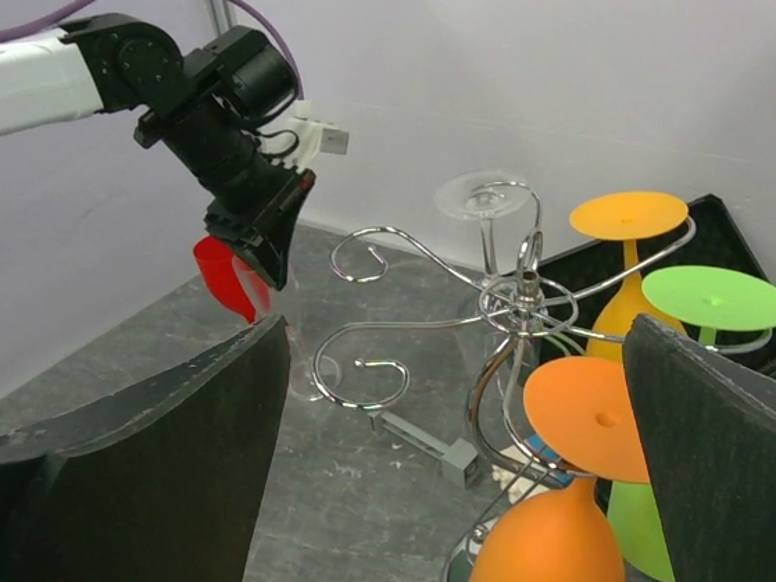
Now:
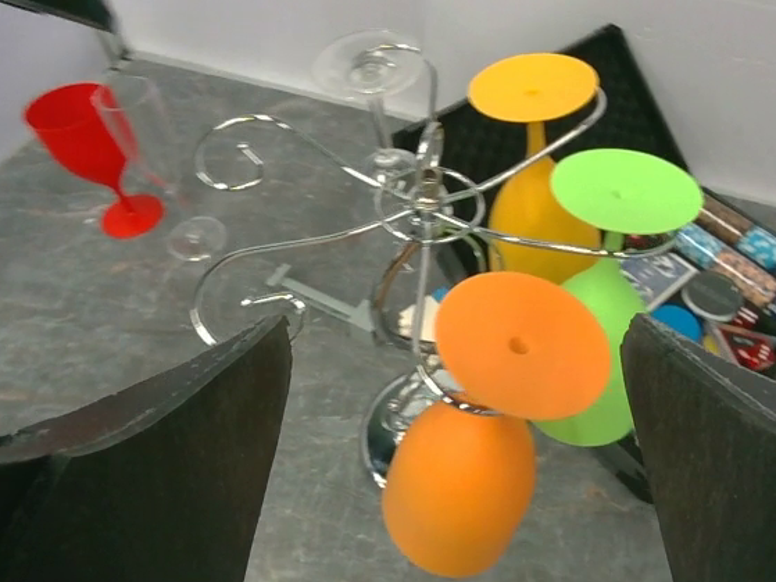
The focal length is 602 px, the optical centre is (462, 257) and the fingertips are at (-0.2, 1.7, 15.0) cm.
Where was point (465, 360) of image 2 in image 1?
[554, 426]
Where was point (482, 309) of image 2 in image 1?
[571, 385]
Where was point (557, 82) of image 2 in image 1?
[650, 213]
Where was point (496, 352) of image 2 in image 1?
[584, 423]
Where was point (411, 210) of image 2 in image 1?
[511, 309]
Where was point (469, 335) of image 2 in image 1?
[558, 406]
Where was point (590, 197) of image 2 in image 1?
[681, 301]
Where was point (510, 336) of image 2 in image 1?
[597, 411]
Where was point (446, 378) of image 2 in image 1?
[536, 441]
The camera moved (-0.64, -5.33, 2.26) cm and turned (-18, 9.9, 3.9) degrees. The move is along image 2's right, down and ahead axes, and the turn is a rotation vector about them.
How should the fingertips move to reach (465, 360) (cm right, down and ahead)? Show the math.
Same point in image 1: (554, 426)
Lens distortion: small
Corrected for the turn = (554, 426) rotated by (18, -9.9, -3.9) degrees = (452, 229)
Parallax in y = 229 − 360 = -131 px
Pixels from centre = 229 − 257 = -28 px
Depth = (focal length × move down − pixels from centre × move ahead) / parallax = (602 × (-5.33) − (-28) × 2.26) / (-131) = (-3208.66 − (-63.28)) / (-131) = -3145.38 / (-131) = 24.0 cm
Right of the camera = (x − centre x) × depth / focal length = (465 − 462) × 24.0 / 602 = 0.1 cm
Down from the camera = (y − centre y) × depth / focal length = (360 − 257) × 24.0 / 602 = 4.1 cm
From the fingertips = (right, down, depth) − fingertips = (0.1, 4.1, 24.0) − (-0.2, 1.7, 15.0) = (0.3, 2.4, 9.0) cm
Between the fingers? no
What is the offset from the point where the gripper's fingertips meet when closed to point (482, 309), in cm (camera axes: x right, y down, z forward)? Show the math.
Same point in image 1: (571, 385)
Lens distortion: small
Corrected for the turn = (571, 385) rotated by (18, -9.9, -3.9) degrees = (466, 189)
Parallax in y = 189 − 309 = -120 px
Pixels from centre = 189 − 257 = -68 px
Depth = (focal length × move down − pixels from centre × move ahead) / parallax = (602 × (-5.33) − (-68) × 2.26) / (-120) = (-3208.66 − (-153.68)) / (-120) = -3054.98 / (-120) = 25.5 cm
Right of the camera = (x − centre x) × depth / focal length = (482 − 462) × 25.5 / 602 = 0.8 cm
Down from the camera = (y − centre y) × depth / focal length = (309 − 257) × 25.5 / 602 = 2.2 cm
From the fingertips = (right, down, depth) − fingertips = (0.8, 2.2, 25.5) − (-0.2, 1.7, 15.0) = (1.0, 0.5, 10.5) cm
Between the fingers? no
